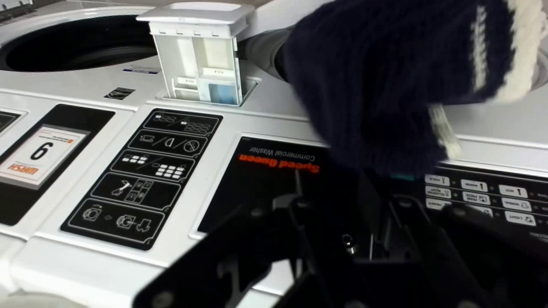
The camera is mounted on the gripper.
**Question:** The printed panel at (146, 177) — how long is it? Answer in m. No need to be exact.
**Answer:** 0.20

